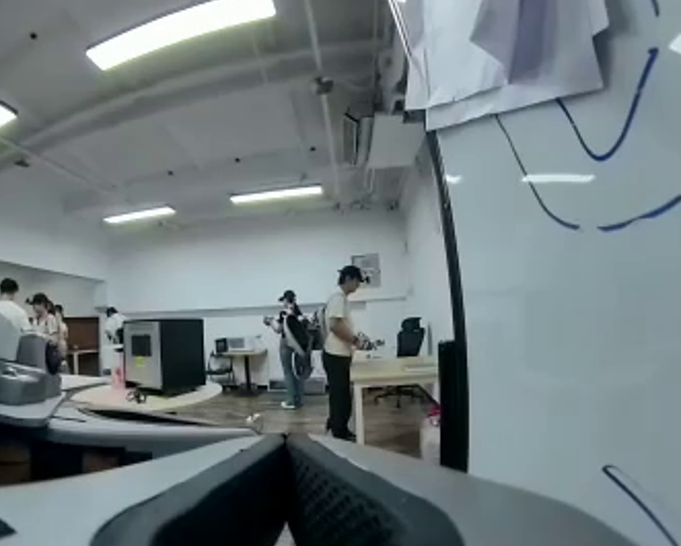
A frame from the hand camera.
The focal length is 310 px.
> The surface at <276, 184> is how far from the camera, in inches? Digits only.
167.1
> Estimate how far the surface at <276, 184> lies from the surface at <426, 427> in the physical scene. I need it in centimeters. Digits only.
355.4
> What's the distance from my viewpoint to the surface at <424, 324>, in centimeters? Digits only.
417.5
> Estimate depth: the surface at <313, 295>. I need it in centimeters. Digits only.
462.8
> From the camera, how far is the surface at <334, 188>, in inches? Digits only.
175.6
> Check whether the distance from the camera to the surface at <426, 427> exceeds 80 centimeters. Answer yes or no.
yes
